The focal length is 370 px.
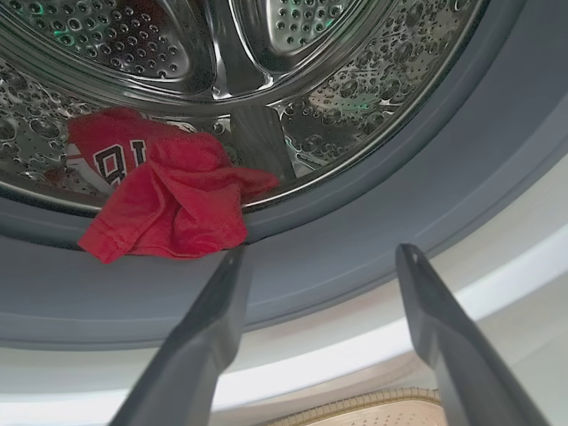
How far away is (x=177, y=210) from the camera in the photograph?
218mm

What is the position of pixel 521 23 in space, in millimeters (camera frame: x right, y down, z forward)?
(96, -77, 139)

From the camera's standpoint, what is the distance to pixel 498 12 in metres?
0.149

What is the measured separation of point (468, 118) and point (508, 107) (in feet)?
0.065

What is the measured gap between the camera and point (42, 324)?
0.181 m

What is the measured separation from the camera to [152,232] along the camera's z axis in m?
0.212

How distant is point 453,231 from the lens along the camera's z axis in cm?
17.0

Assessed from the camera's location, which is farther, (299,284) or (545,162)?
(299,284)

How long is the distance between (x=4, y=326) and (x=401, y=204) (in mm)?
195

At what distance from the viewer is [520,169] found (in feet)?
0.472

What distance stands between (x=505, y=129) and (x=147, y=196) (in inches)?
7.53

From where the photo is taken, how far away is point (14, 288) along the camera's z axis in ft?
0.595

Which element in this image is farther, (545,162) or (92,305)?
(92,305)

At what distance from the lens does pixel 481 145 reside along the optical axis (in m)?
0.155

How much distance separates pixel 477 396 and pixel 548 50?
0.134 metres

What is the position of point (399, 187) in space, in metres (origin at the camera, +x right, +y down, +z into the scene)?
(0.061, -0.013, 0.187)

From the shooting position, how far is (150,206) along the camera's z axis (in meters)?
0.215

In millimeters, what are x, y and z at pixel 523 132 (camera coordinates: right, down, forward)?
(96, -32, 138)

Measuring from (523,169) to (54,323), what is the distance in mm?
224

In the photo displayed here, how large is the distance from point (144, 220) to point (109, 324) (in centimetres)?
5.6
